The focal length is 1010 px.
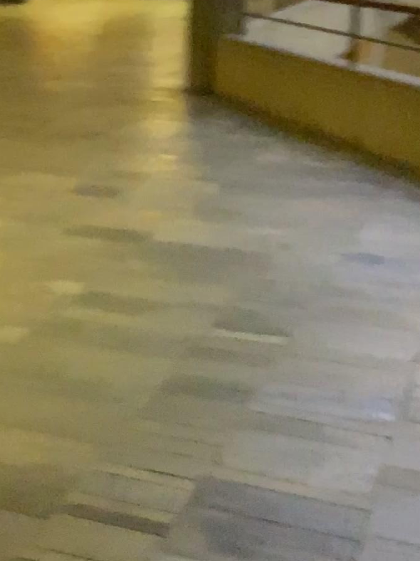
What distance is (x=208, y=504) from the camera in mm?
2600

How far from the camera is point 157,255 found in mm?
4375

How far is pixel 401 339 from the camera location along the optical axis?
3.65 m

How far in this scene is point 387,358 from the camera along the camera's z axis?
3491 millimetres

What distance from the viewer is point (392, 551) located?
2441 millimetres

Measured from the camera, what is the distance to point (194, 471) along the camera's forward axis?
2.74 m

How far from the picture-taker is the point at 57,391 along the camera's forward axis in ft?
10.3

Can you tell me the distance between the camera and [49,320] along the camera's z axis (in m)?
3.66
